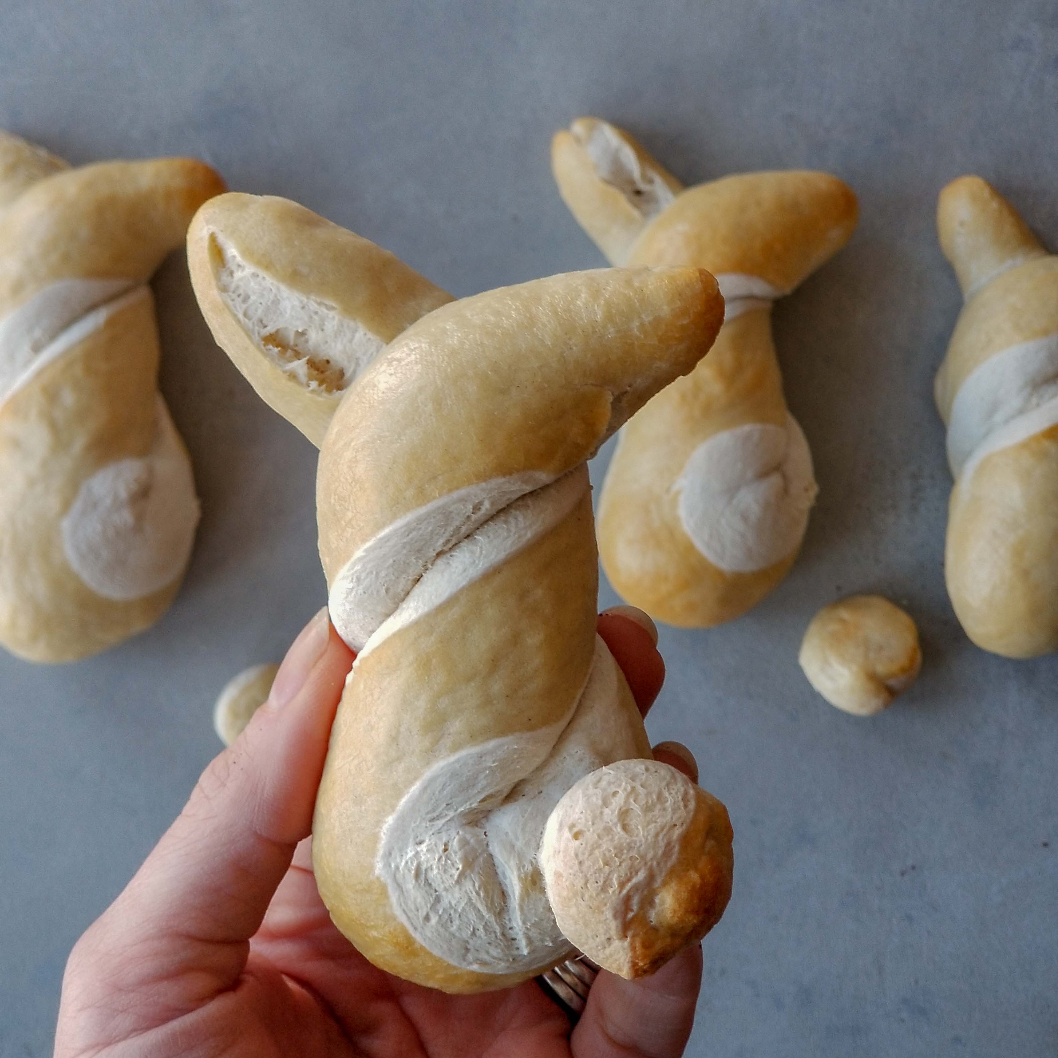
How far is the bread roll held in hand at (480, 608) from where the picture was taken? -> Somewhere near 25.1 centimeters.
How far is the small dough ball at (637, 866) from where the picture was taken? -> Somewhere near 22.9 centimeters.
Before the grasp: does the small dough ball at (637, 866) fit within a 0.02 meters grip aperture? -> No.
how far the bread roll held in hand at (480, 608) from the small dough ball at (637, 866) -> It's about 5.5 centimeters.
